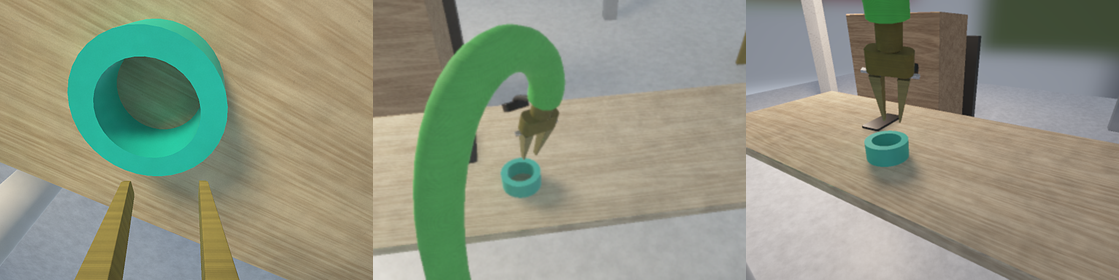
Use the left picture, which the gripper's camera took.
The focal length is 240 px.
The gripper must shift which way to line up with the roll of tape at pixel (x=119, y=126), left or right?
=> That's left.
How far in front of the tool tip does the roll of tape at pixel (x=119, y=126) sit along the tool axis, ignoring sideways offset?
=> Still 80 mm.
